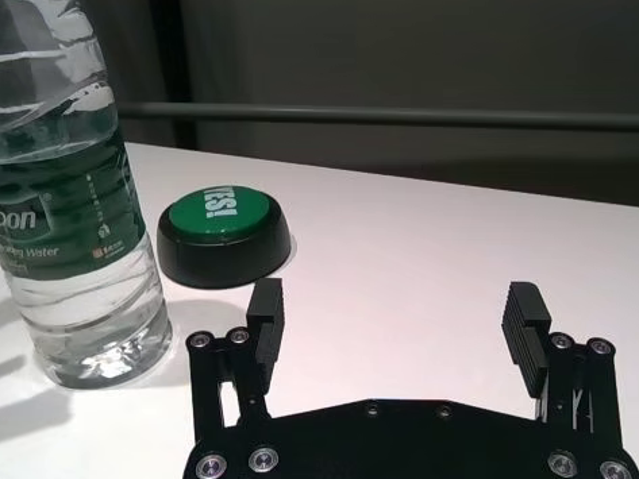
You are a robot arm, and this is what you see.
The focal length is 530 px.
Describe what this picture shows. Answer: A black two-fingered gripper is open over a white table holding a clear plastic water bottle with a green label and a round green button on a black base.
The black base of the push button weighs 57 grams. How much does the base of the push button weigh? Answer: 57 grams
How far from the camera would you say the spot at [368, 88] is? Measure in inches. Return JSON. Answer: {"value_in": 36.4}
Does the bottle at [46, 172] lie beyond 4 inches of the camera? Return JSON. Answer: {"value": true}
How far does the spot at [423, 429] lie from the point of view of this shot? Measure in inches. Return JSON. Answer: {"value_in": 4.3}
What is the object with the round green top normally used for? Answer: It is a button meant to be pressed, usually to set off a sound or a response.
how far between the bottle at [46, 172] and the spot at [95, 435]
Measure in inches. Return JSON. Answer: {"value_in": 4.8}
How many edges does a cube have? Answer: Twelve edges
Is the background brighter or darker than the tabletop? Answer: The background is much darker than the brightly lit tabletop.
